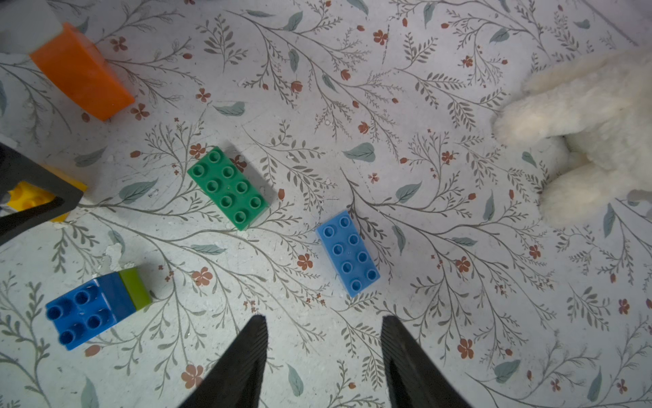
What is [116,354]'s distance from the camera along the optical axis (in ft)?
0.593

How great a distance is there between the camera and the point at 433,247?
9.23 inches

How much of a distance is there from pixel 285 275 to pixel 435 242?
15.4 cm

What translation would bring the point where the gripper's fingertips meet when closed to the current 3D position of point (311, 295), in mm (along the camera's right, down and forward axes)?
(-11, 32, 115)

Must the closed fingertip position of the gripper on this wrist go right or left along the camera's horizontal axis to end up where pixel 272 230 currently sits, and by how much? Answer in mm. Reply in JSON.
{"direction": "left", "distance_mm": 47}

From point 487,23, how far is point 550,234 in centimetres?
24.6

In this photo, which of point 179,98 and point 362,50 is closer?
point 179,98

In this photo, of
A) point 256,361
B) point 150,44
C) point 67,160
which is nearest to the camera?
point 256,361

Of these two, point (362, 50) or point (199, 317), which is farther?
point (362, 50)

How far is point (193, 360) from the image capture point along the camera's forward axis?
18.9cm

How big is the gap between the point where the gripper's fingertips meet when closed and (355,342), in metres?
0.141

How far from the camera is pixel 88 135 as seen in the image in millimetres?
195

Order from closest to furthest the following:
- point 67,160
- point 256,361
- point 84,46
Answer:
point 256,361
point 84,46
point 67,160

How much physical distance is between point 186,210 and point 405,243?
8.20 inches

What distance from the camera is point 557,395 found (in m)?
0.238

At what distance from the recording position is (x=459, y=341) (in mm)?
228

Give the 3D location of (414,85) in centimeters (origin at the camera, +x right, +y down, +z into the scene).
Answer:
(10.1, -11.8, 25.2)

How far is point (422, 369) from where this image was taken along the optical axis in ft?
0.224

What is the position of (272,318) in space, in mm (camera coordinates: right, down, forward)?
(-45, 98, 203)

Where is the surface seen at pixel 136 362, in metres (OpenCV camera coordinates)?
(-0.150, 0.121, 0.182)

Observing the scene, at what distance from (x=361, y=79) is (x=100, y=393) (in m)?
0.341

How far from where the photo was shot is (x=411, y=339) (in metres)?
0.087

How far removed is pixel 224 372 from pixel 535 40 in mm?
438

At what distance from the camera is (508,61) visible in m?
0.277

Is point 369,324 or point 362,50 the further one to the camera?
point 362,50

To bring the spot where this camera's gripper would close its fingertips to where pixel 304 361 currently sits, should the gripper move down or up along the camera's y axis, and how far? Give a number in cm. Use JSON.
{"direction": "down", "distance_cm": 8.3}

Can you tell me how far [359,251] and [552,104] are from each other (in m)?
0.228
